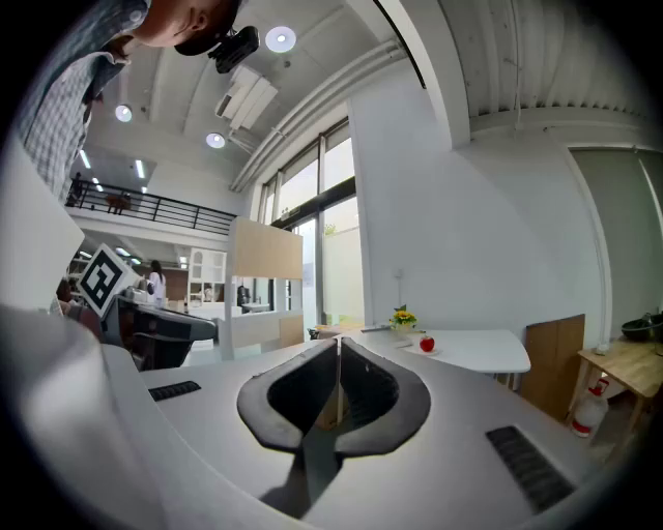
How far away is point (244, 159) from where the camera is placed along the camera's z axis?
4214 millimetres

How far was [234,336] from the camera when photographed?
136.5 cm

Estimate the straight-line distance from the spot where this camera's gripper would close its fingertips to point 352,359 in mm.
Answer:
23

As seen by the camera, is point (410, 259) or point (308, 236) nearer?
point (410, 259)

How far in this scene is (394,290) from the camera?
1.388m

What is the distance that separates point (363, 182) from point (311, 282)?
166.7cm

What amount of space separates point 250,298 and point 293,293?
2.153 m

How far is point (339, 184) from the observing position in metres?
2.254

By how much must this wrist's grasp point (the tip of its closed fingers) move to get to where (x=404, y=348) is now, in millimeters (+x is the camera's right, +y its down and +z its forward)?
(371, 413, 664)

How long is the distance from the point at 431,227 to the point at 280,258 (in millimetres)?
1690

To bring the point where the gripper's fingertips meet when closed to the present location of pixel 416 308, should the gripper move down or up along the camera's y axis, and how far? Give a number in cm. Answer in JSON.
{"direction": "down", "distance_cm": 33.1}

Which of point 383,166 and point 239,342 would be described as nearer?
point 239,342

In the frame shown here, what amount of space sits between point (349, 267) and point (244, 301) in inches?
108.73

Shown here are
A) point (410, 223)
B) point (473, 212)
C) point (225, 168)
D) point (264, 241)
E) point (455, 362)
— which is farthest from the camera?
point (225, 168)

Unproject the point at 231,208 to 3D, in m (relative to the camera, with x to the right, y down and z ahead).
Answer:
(-3.547, -1.845, 4.452)

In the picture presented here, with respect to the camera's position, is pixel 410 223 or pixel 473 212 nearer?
pixel 473 212

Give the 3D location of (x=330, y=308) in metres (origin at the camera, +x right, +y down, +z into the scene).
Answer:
(-0.112, 0.659, 2.247)

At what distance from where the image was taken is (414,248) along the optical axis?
1.302 meters

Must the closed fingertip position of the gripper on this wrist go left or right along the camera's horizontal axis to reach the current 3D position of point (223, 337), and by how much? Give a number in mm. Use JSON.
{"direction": "left", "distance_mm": 1278}

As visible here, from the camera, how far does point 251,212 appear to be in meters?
4.081

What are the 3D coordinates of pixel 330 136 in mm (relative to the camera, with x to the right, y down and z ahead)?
(-163, -2725, 2788)

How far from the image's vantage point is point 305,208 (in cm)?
273.5

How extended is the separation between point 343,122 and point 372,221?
8.783 feet

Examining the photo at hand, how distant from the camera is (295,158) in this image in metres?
3.504

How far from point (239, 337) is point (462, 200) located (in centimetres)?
248.0

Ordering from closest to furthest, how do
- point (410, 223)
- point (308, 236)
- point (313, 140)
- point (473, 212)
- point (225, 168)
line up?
point (473, 212), point (410, 223), point (308, 236), point (313, 140), point (225, 168)

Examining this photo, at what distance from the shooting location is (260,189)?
437.5 centimetres
